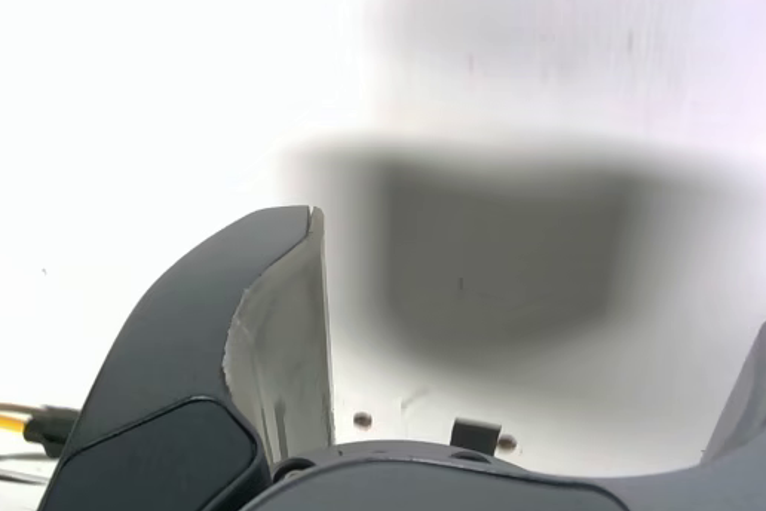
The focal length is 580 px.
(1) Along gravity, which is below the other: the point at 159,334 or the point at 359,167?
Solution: point at 359,167
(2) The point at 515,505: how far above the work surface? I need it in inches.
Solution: 5.9
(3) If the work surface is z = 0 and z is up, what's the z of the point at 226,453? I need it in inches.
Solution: 5.8
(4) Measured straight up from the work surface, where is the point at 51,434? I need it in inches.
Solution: 0.6
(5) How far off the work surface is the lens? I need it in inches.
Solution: 7.4
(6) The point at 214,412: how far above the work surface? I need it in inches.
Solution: 5.6
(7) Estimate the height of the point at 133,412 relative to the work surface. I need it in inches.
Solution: 5.6
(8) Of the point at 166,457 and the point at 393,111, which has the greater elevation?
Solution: point at 166,457
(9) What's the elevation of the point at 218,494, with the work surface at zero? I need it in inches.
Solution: 6.0
